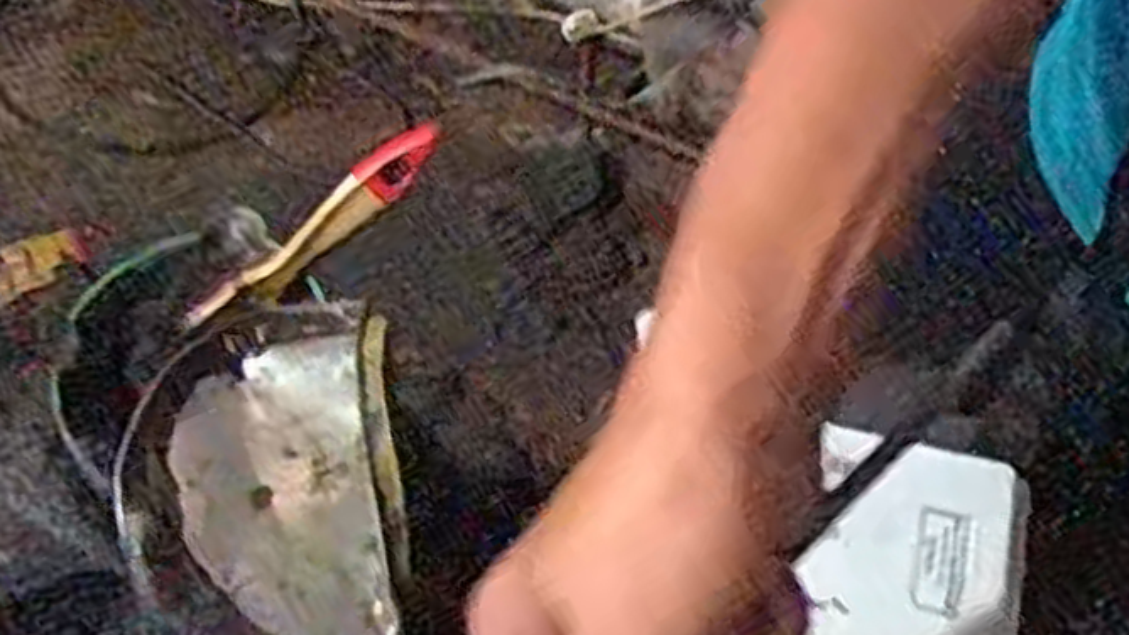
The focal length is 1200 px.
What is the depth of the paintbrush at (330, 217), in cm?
52.2
